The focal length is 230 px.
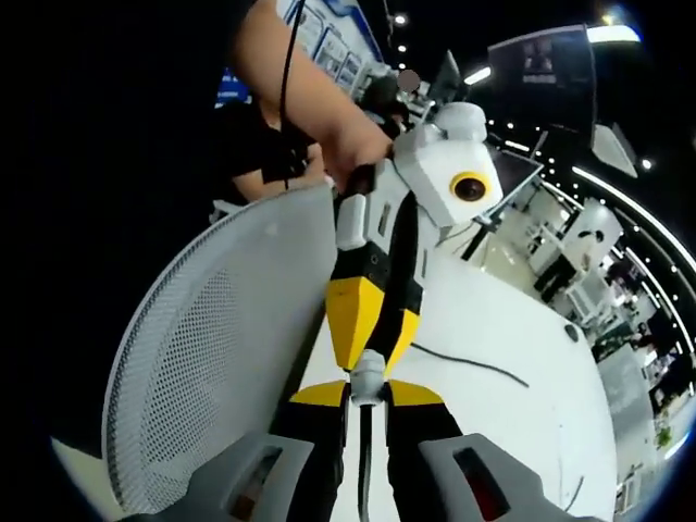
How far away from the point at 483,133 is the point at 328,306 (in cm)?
15.7

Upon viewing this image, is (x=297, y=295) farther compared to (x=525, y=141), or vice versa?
(x=525, y=141)

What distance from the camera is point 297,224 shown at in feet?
0.972

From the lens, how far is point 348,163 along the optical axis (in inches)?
6.94

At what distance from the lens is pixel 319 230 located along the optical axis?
1.143ft

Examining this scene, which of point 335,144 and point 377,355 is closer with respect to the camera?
point 377,355

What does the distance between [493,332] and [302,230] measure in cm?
46.6

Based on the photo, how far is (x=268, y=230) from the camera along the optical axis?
248 millimetres

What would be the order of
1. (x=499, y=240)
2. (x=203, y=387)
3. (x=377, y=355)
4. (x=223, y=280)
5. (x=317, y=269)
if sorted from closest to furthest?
(x=377, y=355) → (x=203, y=387) → (x=223, y=280) → (x=317, y=269) → (x=499, y=240)

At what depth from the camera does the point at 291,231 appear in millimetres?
288

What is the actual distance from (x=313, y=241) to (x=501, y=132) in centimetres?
571.2

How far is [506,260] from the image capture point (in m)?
3.101

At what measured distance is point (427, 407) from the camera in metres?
0.075

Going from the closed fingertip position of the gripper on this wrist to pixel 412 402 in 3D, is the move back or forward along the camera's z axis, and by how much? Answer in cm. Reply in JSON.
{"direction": "back", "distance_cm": 4.5}

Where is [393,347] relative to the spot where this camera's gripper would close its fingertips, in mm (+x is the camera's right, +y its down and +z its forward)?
(17, -15, 8)

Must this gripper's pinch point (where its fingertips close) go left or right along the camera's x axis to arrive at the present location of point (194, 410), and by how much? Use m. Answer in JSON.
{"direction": "left", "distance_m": 0.138}

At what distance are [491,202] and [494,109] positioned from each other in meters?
5.404

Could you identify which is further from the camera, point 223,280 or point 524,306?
point 524,306

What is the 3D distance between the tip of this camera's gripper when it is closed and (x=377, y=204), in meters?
0.101

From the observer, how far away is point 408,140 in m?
0.142

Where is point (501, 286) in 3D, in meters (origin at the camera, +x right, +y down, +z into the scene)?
(0.470, 0.055, 0.649)

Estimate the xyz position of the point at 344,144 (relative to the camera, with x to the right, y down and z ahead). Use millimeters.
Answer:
(-12, -109, 179)

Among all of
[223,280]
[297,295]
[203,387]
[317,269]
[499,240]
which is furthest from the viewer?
[499,240]

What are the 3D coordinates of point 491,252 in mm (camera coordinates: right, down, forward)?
(1986, -255, 3035)

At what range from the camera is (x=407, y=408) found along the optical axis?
0.077m

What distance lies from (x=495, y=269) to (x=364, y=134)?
313.6 centimetres

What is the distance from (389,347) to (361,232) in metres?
0.071
